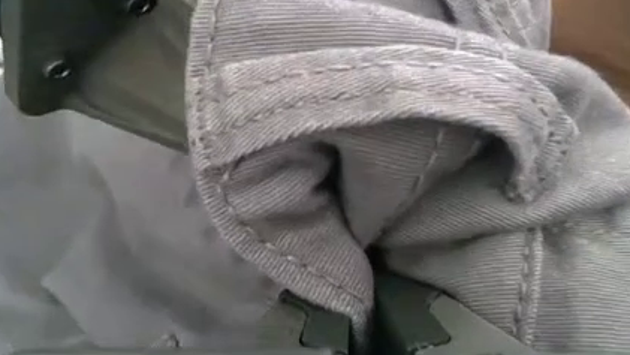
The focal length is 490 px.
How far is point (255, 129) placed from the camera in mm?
80

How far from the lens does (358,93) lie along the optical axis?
0.257 feet

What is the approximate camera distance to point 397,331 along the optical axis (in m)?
0.067

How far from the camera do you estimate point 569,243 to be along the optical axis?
0.088 meters

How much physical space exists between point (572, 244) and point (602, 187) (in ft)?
0.037

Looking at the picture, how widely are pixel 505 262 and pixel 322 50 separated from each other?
0.164 feet

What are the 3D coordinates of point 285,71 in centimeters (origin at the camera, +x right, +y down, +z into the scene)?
(-0.5, -1.8, 8.0)

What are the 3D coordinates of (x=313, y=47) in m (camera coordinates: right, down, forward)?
(0.000, -0.022, 0.082)

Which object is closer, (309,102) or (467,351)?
(467,351)

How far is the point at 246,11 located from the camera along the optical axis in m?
0.080

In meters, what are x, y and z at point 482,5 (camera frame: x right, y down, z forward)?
(0.033, -0.034, 0.096)

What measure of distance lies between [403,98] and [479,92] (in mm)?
12

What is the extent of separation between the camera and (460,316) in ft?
0.218

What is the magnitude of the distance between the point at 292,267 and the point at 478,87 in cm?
4.3

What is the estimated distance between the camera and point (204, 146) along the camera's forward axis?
0.261ft

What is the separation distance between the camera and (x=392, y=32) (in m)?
0.081

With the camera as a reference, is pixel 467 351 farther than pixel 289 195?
No

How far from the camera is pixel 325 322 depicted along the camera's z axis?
0.064 m

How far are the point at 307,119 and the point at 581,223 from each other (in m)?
0.054

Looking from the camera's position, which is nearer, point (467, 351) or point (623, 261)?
point (467, 351)

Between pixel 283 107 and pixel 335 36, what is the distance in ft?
0.050
